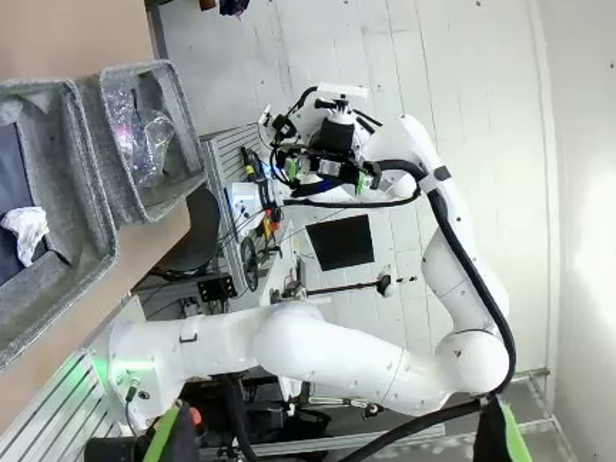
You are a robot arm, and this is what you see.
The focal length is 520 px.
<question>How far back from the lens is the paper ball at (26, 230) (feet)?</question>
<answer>1.6 feet</answer>
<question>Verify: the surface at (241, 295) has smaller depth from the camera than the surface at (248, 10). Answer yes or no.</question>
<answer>yes</answer>
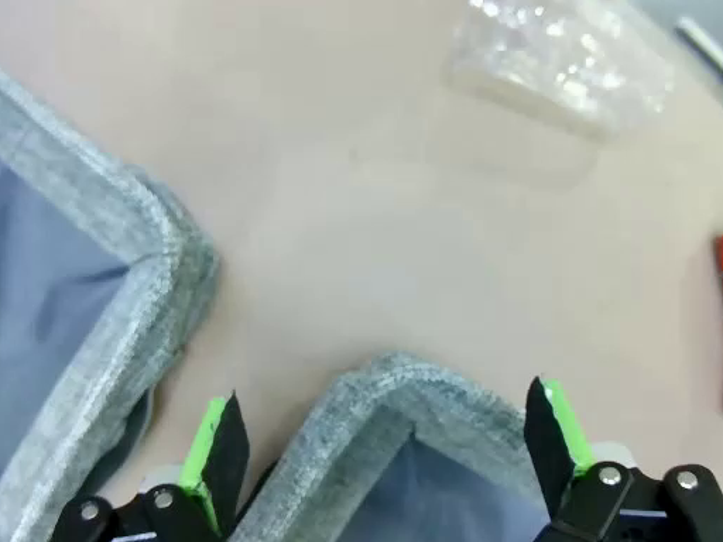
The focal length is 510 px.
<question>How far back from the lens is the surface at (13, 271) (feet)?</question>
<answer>0.7 feet</answer>
